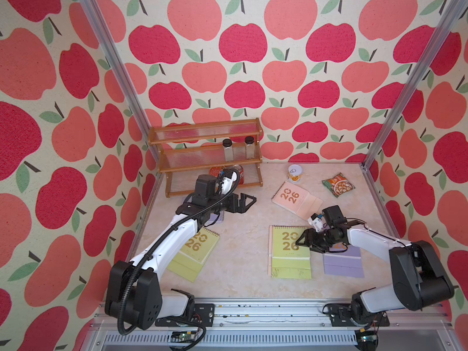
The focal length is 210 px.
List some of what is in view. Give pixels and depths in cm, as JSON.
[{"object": "green orange snack packet", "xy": [338, 185], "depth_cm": 109.3}, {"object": "white yellow food can", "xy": [294, 171], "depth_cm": 111.3}, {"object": "aluminium frame rail front", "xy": [237, 317], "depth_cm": 76.5}]
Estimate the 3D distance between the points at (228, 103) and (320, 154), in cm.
59.1
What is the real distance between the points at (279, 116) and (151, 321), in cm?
92.7
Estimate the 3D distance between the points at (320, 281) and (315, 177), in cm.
54.0
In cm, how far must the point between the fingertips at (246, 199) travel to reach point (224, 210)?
11.9
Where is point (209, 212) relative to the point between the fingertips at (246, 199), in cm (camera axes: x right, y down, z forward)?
-10.6, 2.9, -17.0
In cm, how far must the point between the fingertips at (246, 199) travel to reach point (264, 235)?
23.6
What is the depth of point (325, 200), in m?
1.084
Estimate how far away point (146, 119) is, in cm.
104.3
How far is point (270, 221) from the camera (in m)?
0.997
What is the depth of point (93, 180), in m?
0.731
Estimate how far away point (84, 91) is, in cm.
70.0
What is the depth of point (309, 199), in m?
1.064
